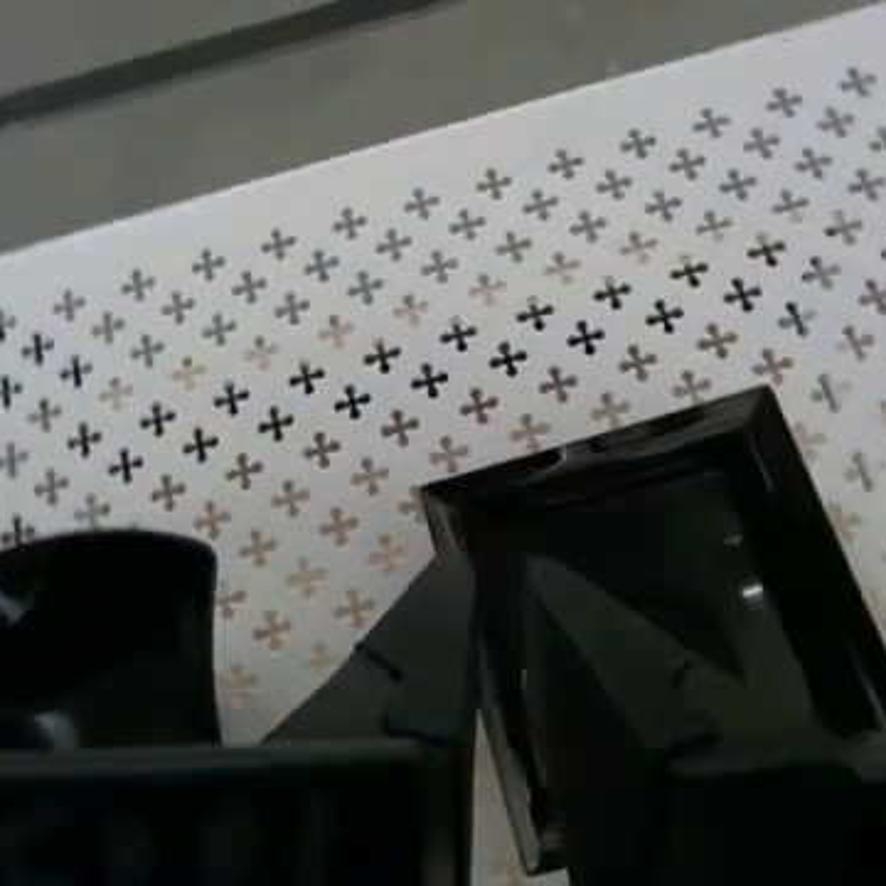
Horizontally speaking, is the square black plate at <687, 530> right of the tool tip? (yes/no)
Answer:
yes
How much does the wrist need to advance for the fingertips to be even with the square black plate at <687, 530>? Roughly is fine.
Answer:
approx. 3 centimeters
